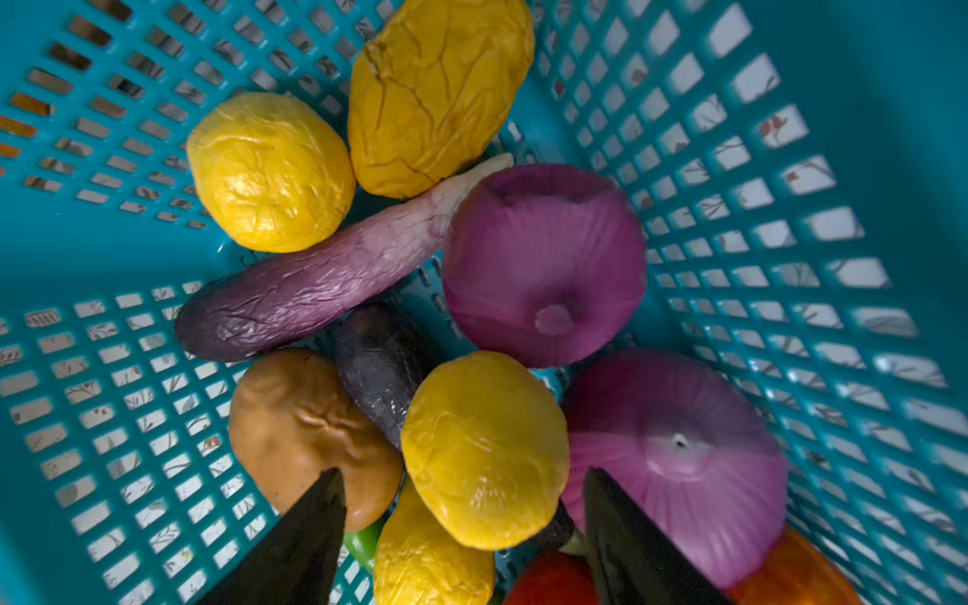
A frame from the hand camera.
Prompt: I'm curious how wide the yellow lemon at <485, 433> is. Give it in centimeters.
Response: Looks like 4.9 cm.

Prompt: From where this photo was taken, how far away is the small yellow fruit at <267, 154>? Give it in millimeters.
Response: Roughly 119 mm.

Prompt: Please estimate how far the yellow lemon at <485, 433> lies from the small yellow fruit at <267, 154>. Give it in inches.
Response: About 4.5 in apart.

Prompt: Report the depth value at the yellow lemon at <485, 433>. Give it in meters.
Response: It's about 0.096 m away.

